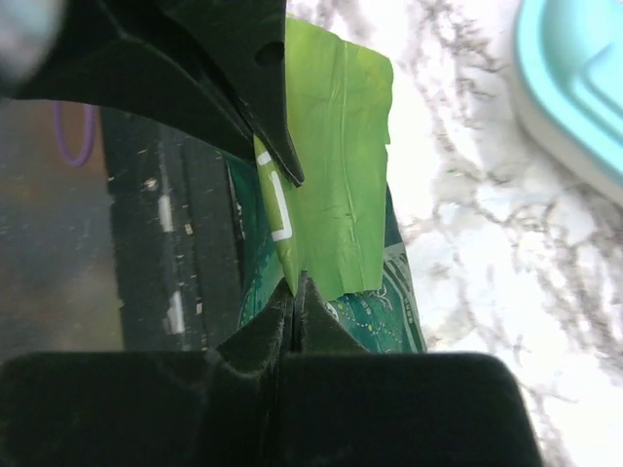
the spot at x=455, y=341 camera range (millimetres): 324
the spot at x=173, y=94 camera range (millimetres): 88
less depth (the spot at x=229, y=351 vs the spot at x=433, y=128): spot at x=229, y=351
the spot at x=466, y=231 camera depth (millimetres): 332
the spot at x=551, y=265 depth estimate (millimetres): 320
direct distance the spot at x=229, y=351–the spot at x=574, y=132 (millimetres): 261
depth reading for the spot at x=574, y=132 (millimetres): 241
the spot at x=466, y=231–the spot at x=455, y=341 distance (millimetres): 95
